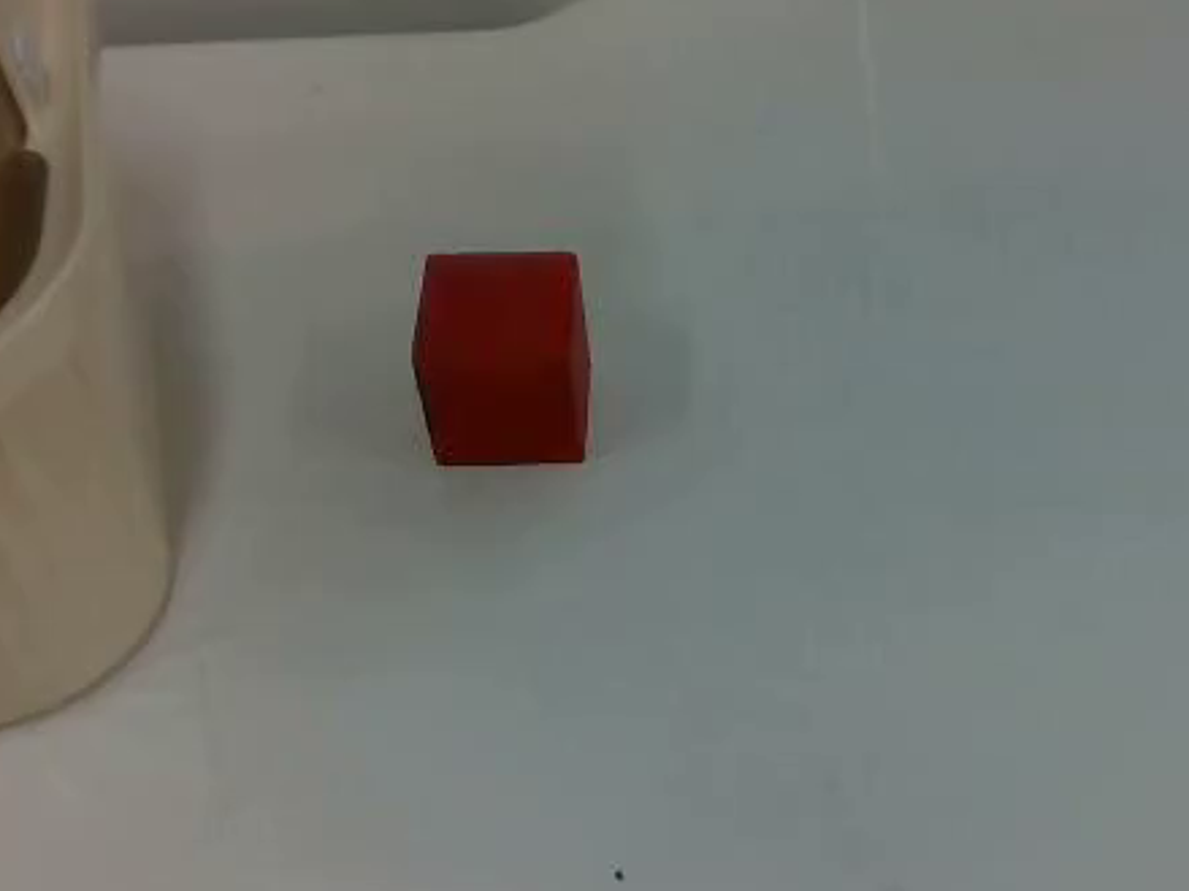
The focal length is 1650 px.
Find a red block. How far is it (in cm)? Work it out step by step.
Location: (499, 342)
Opposite edges: (499, 257), (504, 465)
Span in the image = sqrt((504 - 499)^2 + (465 - 257)^2) = 208 px
Actual span ≈ 6.3 cm
Depth = focal length * actual span / span in the image = 1650 * 6.3 / 208 = 50.0 cm
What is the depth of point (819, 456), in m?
0.52
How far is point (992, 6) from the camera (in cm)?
70.6
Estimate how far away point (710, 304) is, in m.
0.58
